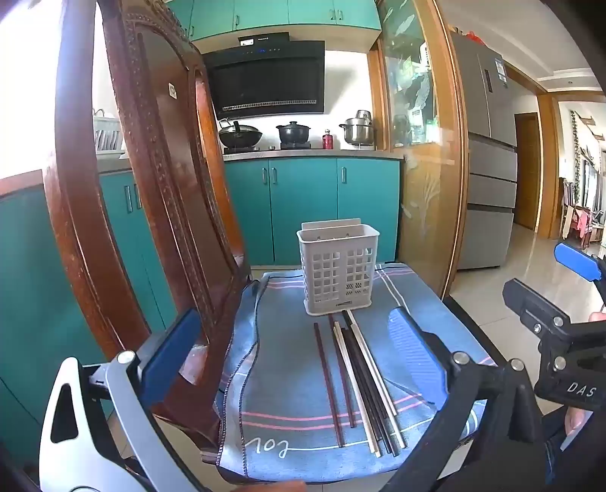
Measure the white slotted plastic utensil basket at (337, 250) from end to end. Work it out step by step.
Real size ≈ 16.9 cm
Edge pixels: (336, 220), (346, 308)
Size in the image = √((346 − 336)² + (308 − 220)²) = 89 px
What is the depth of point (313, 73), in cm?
131.5
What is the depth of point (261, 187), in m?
1.351
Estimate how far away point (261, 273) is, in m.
1.469
